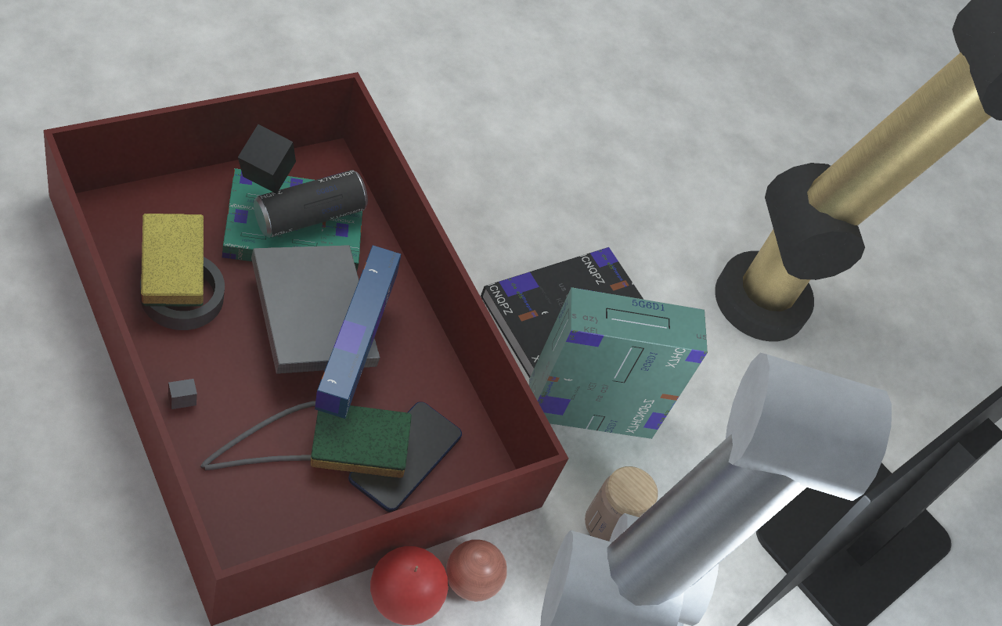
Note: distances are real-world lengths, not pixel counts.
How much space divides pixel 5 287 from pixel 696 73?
106.9cm

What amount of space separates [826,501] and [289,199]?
0.757 m

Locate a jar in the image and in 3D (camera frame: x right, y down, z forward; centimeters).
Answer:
(620, 500), at (13.2, 20.8, 143.8)

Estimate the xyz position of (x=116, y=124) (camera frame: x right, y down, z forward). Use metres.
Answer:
(-0.460, -0.226, 1.553)

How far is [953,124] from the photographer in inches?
57.03

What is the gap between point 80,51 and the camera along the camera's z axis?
5.772ft

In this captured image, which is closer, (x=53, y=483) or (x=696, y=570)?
(x=696, y=570)

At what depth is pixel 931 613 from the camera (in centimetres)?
155.5

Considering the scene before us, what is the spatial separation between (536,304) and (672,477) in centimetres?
27.8

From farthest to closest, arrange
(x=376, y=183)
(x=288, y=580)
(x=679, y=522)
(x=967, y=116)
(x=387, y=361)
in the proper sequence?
1. (x=376, y=183)
2. (x=387, y=361)
3. (x=967, y=116)
4. (x=288, y=580)
5. (x=679, y=522)

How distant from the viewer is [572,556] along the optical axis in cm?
109.2

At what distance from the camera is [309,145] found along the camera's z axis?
175.2cm

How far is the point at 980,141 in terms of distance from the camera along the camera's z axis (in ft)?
6.810

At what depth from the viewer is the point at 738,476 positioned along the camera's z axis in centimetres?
102.7

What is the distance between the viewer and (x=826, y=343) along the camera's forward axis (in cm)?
176.1

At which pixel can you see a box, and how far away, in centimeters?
(618, 362), 147.3 centimeters

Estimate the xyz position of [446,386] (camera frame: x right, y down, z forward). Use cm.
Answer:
(-6.6, 8.9, 158.1)

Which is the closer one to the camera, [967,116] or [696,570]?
[696,570]

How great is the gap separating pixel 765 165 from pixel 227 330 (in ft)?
2.787
